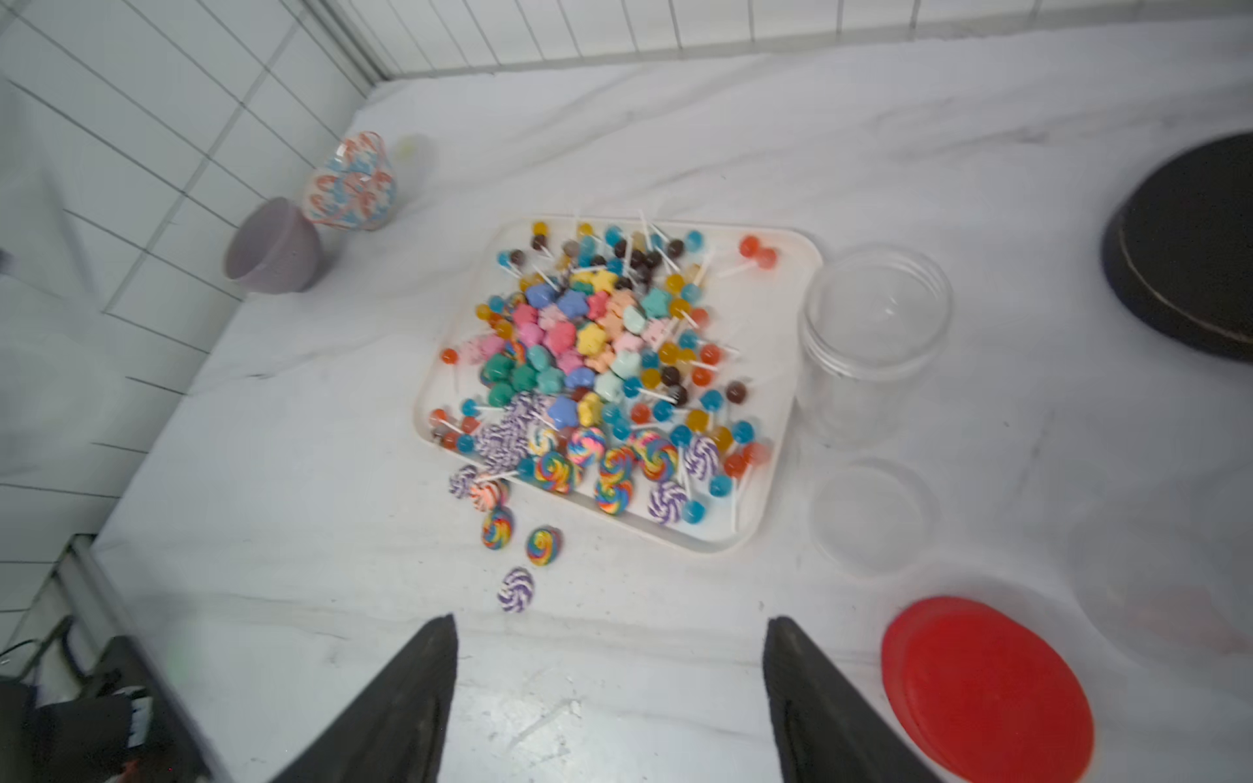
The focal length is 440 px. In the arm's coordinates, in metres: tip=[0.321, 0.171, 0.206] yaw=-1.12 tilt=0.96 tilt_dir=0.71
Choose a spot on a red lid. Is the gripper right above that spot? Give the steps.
Red lid: at (986, 691)
Where the gripper would land: (720, 628)
Gap right in the picture ≈ 0.113 m
Gap up in the picture ≈ -0.020 m
Picture right, in the arm's axes = (cos(yaw), sin(yaw)) = (cos(-1.12), sin(-1.12)) = (0.436, -0.900)
Picture up, in the arm's axes = (-sin(yaw), cos(yaw)) = (0.900, 0.436)
Move = gap right * picture right + gap up * picture up = 0.113 * (0.436, -0.900) + (-0.020) * (0.900, 0.436) = (0.031, -0.110) m
New position = tip + move = (0.321, 0.171) + (0.031, -0.110) = (0.352, 0.061) m
Length of the move = sqrt(0.031^2 + (-0.110)^2) = 0.114 m
Lined up (within 0.02 m)? 0.114 >= 0.02, so no
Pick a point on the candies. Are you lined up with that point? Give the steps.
Candies: at (598, 367)
Where the gripper would land: (720, 628)
Gap right in the picture ≈ -0.073 m
Gap up in the picture ≈ 0.163 m
Picture right, in the arm's axes = (cos(yaw), sin(yaw)) = (cos(-1.12), sin(-1.12)) = (0.436, -0.900)
Picture up, in the arm's axes = (-sin(yaw), cos(yaw)) = (0.900, 0.436)
Move = gap right * picture right + gap up * picture up = -0.073 * (0.436, -0.900) + 0.163 * (0.900, 0.436) = (0.115, 0.137) m
New position = tip + move = (0.321, 0.171) + (0.115, 0.137) = (0.436, 0.308) m
Length of the move = sqrt(0.115^2 + 0.137^2) = 0.179 m
Lined up (within 0.02 m)? 0.179 >= 0.02, so no
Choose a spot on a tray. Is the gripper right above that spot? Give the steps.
Tray: at (780, 271)
Where the gripper would land: (720, 628)
Gap right in the picture ≈ 0.065 m
Gap up in the picture ≈ 0.217 m
Picture right, in the arm's axes = (cos(yaw), sin(yaw)) = (cos(-1.12), sin(-1.12)) = (0.436, -0.900)
Picture up, in the arm's axes = (-sin(yaw), cos(yaw)) = (0.900, 0.436)
Move = gap right * picture right + gap up * picture up = 0.065 * (0.436, -0.900) + 0.217 * (0.900, 0.436) = (0.224, 0.036) m
New position = tip + move = (0.321, 0.171) + (0.224, 0.036) = (0.545, 0.207) m
Length of the move = sqrt(0.224^2 + 0.036^2) = 0.227 m
Lined up (within 0.02 m)? 0.227 >= 0.02, so no
